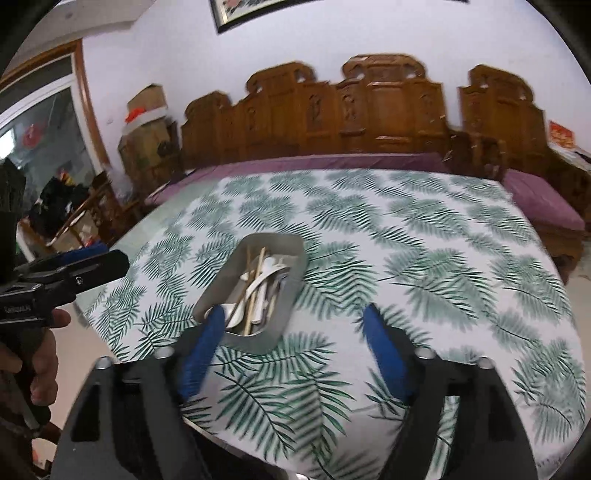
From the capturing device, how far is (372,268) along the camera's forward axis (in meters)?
0.37

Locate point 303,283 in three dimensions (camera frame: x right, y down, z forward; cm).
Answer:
(1.6, 5.8, 38.0)

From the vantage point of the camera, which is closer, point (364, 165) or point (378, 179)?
point (378, 179)

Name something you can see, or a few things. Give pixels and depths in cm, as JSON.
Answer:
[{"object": "chopsticks", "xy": [252, 302], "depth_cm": 34.0}, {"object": "tray", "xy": [296, 281], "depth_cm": 35.1}]

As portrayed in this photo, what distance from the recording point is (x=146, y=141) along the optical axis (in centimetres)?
153.3

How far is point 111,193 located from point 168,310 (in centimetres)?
120.5

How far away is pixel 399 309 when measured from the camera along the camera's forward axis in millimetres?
296

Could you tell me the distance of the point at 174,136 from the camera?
5.941 feet

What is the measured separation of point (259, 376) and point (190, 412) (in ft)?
0.38

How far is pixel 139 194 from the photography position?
5.207 ft

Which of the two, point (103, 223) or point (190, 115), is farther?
point (190, 115)

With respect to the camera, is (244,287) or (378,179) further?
(378,179)

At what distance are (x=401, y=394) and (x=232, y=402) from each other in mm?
247

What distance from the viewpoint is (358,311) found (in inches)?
12.24

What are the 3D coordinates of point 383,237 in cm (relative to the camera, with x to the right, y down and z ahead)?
(17.8, -2.4, 43.1)

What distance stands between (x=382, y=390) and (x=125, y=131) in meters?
2.46

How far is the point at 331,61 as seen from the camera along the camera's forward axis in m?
1.07

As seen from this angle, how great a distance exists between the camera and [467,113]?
0.87 m
